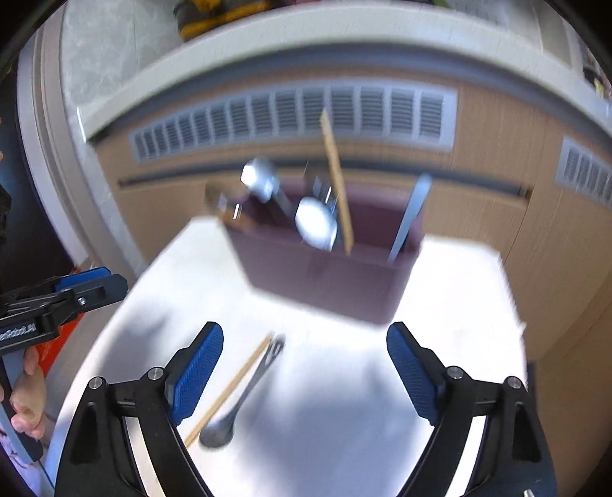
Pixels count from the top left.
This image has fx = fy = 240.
### What's the camera depth reading for pixel x=249, y=210 in millimetres? Don't use digits.
Two hundred fifty-two millimetres

### what is distance of pixel x=380, y=226 to the camera
[millimetres] Don't use digits.
Two hundred twenty-seven millimetres

### Give me the range from the camera to pixel x=424, y=298. [millimetres] Don't use digits.
Two hundred forty-three millimetres

### depth from camera for pixel x=181, y=263
[millimetres] Don't use digits.
Three hundred forty millimetres

